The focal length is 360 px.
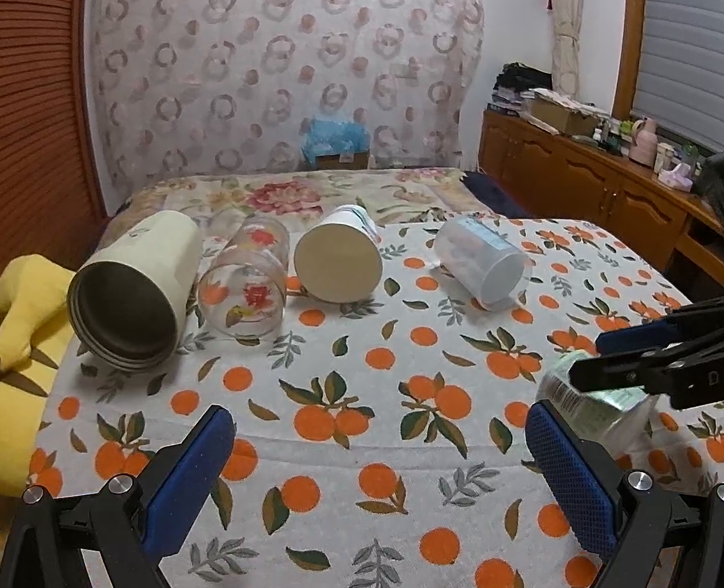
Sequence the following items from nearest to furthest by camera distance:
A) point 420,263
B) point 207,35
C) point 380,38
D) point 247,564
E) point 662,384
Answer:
point 662,384, point 247,564, point 420,263, point 207,35, point 380,38

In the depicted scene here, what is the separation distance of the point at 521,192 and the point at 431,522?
206.0 centimetres

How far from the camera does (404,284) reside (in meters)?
0.328

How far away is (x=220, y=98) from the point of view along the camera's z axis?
66.82 inches

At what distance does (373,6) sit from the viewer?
5.138ft

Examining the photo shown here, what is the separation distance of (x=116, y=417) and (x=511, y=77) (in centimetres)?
239.5

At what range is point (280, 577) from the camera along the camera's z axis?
0.130 metres

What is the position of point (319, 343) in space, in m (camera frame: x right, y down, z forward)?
(-0.031, 0.036, 0.263)

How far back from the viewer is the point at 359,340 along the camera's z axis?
0.267 meters

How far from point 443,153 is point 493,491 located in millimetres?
2265

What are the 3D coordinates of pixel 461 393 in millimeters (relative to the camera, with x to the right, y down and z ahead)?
(66, 66, 228)

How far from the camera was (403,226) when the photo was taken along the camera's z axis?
422 millimetres

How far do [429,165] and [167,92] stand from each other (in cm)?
165.5

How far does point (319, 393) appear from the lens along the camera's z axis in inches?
8.89

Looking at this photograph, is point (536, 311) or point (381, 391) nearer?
point (381, 391)

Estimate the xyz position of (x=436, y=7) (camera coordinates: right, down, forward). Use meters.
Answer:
(0.408, -1.686, 1.600)

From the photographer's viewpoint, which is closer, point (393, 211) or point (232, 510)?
point (232, 510)

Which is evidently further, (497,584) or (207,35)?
(207,35)

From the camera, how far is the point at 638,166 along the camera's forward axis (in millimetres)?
1249

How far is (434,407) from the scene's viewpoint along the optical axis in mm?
219

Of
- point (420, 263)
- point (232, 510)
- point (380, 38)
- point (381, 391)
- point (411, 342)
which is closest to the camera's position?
point (232, 510)

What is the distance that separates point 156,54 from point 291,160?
3.516 feet

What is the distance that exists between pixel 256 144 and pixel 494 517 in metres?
2.125
